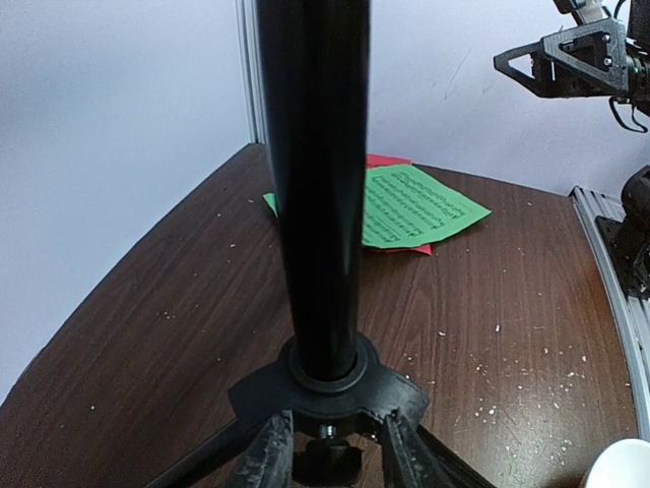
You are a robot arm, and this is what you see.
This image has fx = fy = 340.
Input: The pole located at (312, 40) sideways from the fingers: how far?
Output: 0.4 cm to the left
Input: Camera-to-pole located at (312, 40) range?
Output: 4.4 cm
